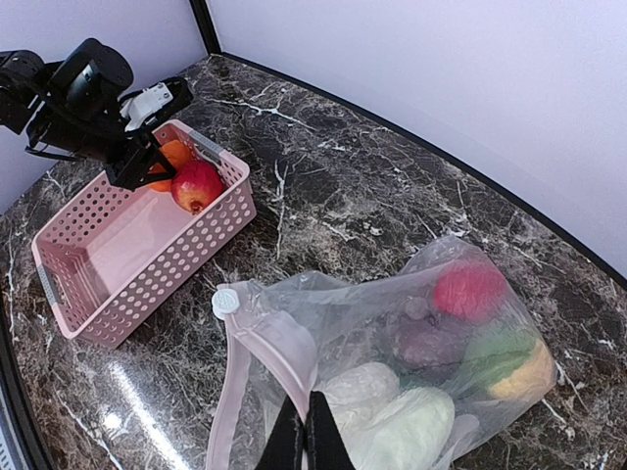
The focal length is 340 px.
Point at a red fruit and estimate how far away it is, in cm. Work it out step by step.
Position in the image: (197, 183)
Endpoints: (176, 203), (215, 168)
Size in the image = √((215 - 176)² + (203 - 168)²) = 52 px
True size ≈ 7.1 cm
Depth = focal length · true size / size in the image = 340 · 7.1 / 52 = 46.4 cm
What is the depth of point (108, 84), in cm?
25.7
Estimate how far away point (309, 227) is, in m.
0.430
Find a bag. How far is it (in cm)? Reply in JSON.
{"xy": [425, 357], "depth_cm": 30.5}
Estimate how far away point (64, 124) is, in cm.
27.1
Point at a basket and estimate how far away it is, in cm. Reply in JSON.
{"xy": [119, 249], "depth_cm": 45.1}
